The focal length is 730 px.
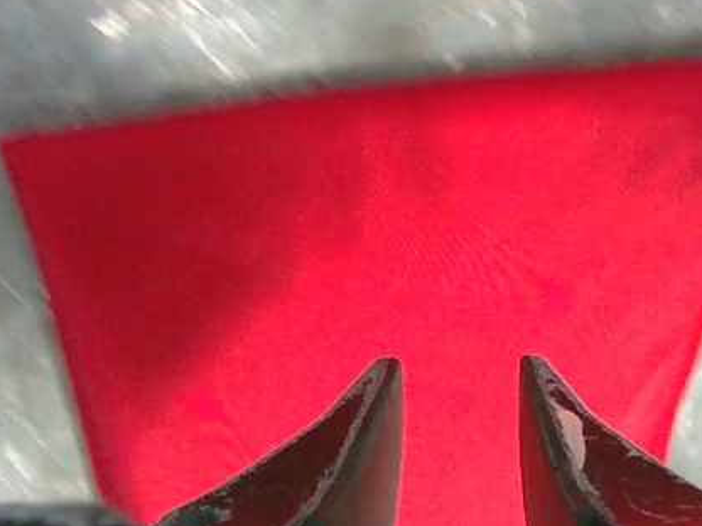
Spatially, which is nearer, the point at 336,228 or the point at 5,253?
the point at 5,253

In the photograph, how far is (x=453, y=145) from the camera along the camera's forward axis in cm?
17.5

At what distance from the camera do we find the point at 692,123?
22.1 cm

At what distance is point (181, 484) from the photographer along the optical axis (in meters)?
0.181

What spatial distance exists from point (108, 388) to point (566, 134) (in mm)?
129

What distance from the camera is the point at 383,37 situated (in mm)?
152

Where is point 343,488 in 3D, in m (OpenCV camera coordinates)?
(-0.001, 0.026, 0.083)

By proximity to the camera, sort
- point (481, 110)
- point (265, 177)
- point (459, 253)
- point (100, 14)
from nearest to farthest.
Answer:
point (100, 14), point (265, 177), point (481, 110), point (459, 253)

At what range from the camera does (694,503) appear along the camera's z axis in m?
0.071

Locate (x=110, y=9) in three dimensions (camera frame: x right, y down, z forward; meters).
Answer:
(-0.038, -0.041, 0.124)

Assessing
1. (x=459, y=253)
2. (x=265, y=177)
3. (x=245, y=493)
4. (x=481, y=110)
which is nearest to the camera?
(x=245, y=493)

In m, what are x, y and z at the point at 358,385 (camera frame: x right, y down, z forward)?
(0.002, 0.021, 0.126)

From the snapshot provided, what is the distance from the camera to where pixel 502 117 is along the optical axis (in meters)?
0.179

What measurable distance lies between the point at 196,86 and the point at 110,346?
0.055 metres

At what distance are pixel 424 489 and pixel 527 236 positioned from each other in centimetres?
9.4

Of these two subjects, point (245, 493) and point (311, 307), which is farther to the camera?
point (311, 307)

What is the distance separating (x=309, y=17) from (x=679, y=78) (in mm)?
126

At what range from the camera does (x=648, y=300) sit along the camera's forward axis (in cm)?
25.9

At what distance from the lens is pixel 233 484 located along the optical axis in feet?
0.289

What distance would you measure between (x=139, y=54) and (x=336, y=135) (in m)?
0.043

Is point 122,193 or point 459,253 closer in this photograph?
point 122,193

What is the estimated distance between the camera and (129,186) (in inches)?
5.49

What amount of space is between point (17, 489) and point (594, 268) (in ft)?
0.558
